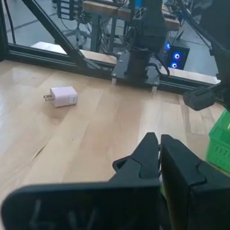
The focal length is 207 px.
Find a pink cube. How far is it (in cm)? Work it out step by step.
Position in the image: (61, 96)
Opposite edges: (44, 99), (76, 94)
Apparent size = sqrt((76 - 44)^2 + (99 - 94)^2) = 32 px
True size ≈ 6.3 cm
Distance from the camera = focal length * true size / apparent size = 207 * 6.3 / 32 = 40.8 cm
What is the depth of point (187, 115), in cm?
47.9
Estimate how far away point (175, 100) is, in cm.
53.2
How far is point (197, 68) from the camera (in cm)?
319.5
